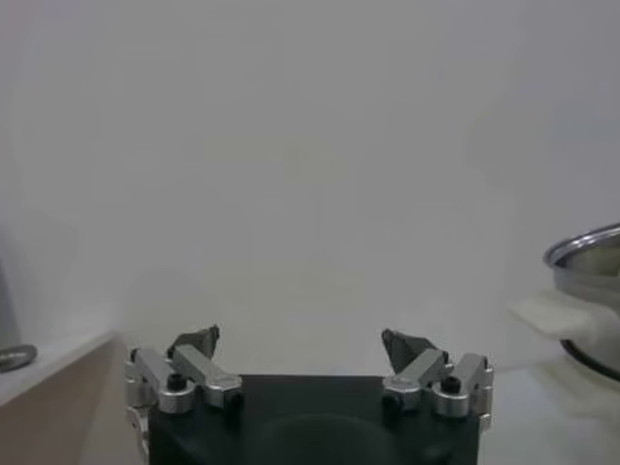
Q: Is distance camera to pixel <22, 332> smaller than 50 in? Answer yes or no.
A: Yes
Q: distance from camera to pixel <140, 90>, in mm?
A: That's 660 mm.
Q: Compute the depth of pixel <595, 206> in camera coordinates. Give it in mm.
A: Somewhere near 637 mm.
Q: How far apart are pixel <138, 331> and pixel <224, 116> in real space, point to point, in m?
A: Looks like 0.381 m.
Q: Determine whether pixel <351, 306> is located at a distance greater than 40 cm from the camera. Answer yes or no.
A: Yes
